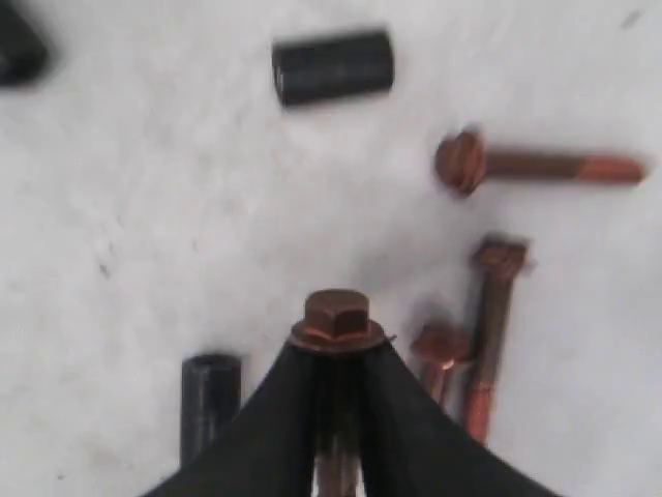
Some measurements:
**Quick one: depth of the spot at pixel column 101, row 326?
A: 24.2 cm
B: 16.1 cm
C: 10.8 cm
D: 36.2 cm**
B

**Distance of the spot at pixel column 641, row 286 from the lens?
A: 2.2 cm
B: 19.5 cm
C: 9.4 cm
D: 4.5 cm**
B

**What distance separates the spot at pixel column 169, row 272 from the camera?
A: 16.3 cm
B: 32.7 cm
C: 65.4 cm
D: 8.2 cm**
A

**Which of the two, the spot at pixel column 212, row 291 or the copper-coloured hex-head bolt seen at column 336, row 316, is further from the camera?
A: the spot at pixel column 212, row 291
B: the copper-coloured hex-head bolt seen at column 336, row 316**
A

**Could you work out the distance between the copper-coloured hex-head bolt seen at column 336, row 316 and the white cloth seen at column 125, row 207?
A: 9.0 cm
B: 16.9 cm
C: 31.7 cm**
A

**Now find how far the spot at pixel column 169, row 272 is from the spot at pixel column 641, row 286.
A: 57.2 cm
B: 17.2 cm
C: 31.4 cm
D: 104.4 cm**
B

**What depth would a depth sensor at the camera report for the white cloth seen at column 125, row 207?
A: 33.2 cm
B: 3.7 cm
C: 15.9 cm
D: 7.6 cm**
C

